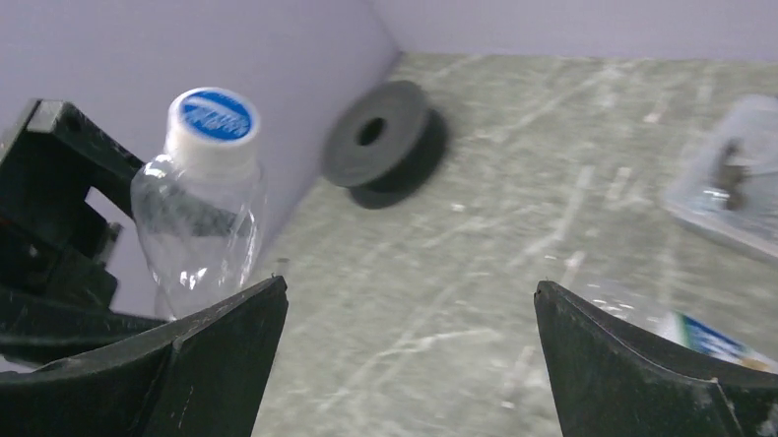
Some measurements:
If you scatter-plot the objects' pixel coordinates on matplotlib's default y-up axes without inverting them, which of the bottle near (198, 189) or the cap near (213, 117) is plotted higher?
the bottle
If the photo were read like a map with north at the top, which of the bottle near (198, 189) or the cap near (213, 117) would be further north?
the cap
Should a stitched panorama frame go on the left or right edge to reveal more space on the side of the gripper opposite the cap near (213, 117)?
right
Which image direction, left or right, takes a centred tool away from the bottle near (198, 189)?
right
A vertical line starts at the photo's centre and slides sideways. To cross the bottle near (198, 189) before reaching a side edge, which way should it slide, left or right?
left
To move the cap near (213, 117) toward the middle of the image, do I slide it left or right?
right
